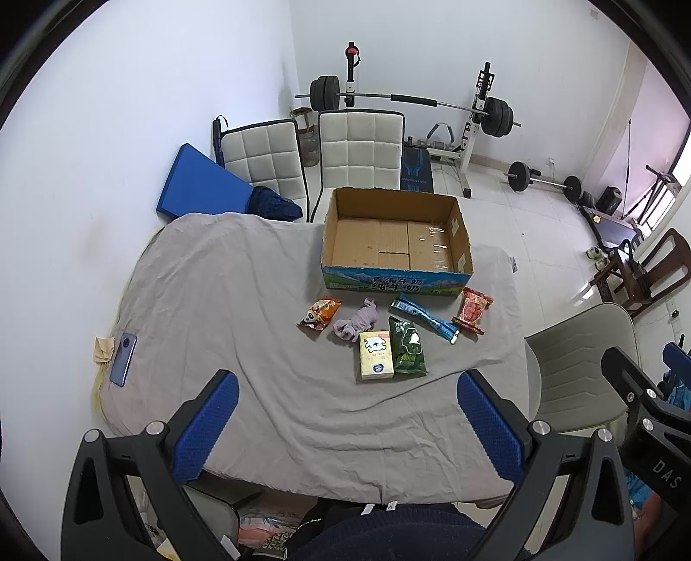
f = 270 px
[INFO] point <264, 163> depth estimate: 109.3 centimeters
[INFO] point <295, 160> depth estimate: 109.3 centimeters
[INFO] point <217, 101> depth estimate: 86.9 centimeters
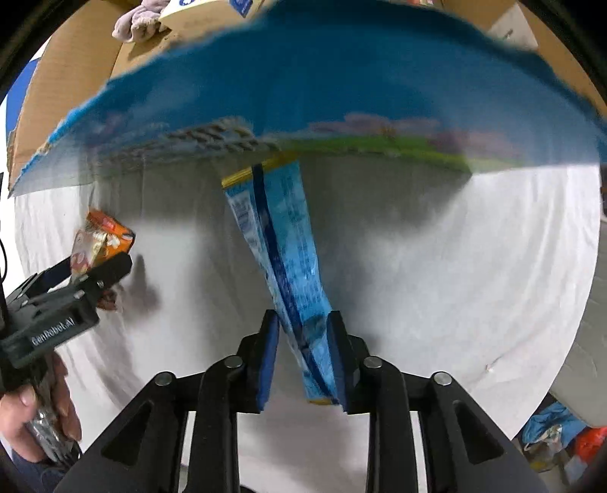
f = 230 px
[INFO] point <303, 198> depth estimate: 10.9 centimeters
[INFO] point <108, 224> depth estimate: 15.0 centimeters
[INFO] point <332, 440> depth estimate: 15.3 centimeters
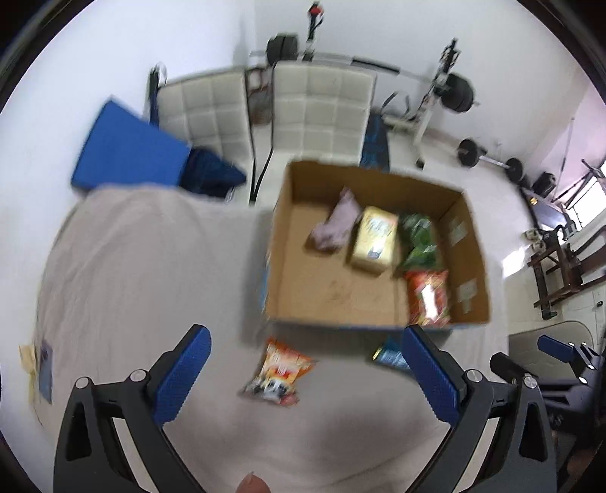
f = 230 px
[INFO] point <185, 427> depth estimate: 24.7 centimeters
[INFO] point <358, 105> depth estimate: 77.0 centimeters
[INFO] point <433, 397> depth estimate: 6.5 centimeters
